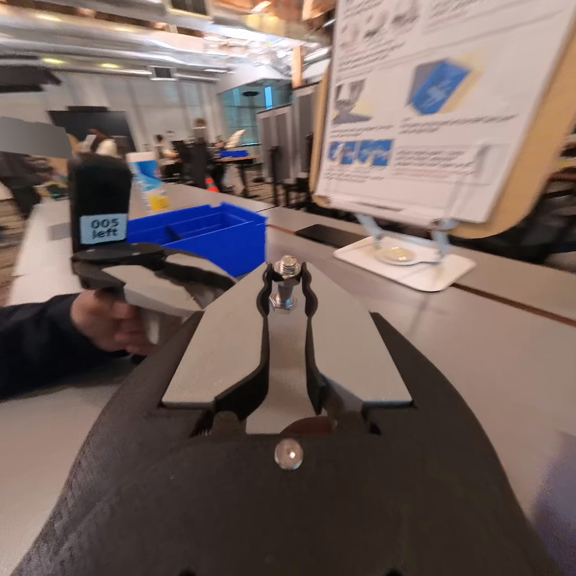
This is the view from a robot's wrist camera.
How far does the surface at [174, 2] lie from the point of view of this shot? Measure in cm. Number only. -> 338.9
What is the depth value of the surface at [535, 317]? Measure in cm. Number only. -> 32.5
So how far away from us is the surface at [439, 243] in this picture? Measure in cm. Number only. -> 41.1
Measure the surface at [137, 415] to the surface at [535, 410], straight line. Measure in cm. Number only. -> 32.3
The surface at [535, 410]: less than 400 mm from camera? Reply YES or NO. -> YES
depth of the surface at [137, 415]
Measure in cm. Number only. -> 6.0
